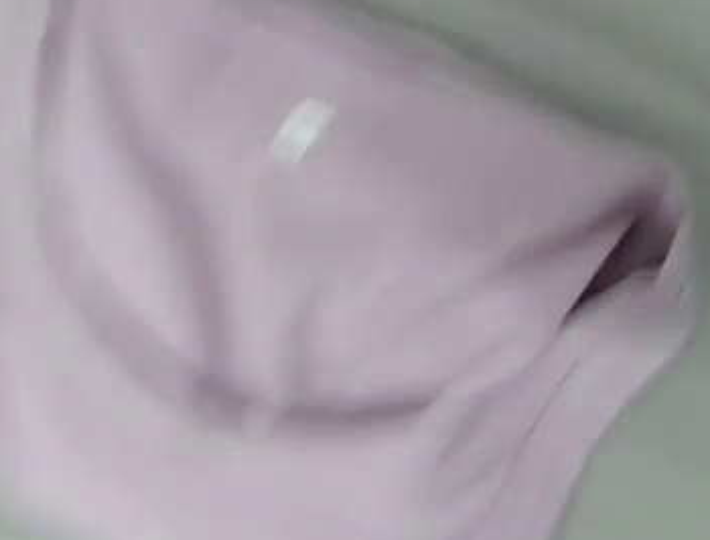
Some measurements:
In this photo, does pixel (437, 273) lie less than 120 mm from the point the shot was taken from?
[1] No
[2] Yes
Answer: 1
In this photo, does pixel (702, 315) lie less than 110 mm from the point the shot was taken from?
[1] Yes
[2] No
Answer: 2
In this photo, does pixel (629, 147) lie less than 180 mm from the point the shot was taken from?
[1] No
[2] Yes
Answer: 1
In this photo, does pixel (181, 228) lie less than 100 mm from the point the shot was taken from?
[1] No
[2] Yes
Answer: 1
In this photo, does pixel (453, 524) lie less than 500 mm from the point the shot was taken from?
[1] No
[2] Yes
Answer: 2
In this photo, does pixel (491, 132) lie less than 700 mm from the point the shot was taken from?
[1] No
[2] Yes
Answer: 2
